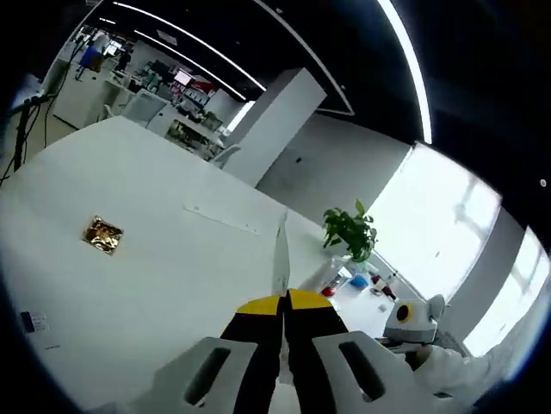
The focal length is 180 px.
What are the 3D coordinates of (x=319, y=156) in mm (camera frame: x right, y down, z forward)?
(785, -961, 3354)

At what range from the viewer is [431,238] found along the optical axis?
5.719ft

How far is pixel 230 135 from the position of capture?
3060mm

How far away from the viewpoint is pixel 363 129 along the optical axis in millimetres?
2957

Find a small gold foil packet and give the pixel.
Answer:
(103, 235)

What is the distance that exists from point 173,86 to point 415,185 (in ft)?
19.033

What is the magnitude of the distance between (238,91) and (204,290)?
20.347ft

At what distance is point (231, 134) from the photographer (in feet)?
10.014

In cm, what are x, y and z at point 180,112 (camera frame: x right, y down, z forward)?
(-164.9, -157.1, 243.1)

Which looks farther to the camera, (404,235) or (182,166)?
(404,235)

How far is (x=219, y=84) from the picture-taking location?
464.2 cm

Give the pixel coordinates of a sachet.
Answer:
(280, 259)

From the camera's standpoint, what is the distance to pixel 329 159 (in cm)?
319.1

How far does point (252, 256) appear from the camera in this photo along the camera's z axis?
0.475 m

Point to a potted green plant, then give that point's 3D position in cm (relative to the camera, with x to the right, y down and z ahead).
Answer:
(351, 231), at (40.2, 13.7, 94.6)

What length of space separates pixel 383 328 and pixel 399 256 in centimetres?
182.6

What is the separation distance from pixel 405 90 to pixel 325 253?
2.548 metres

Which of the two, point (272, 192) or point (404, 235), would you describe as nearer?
point (404, 235)

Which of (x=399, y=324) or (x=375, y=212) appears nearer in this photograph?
(x=399, y=324)

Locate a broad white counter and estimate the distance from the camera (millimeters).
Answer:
(155, 250), 256 millimeters

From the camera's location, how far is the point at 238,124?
9.966 feet
